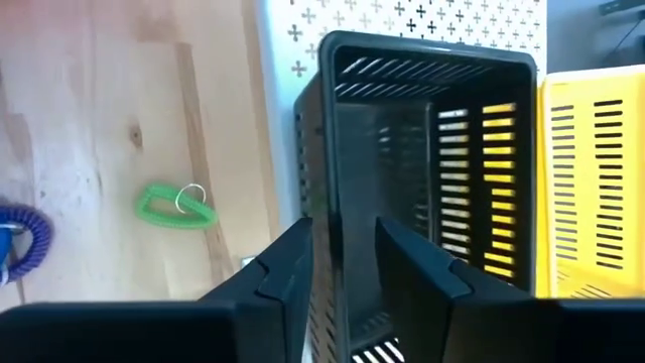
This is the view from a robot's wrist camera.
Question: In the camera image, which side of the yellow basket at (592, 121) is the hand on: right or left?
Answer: left

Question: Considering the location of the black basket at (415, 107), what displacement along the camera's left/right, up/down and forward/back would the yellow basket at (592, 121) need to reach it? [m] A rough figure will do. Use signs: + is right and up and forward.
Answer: [-0.13, 0.00, -0.03]

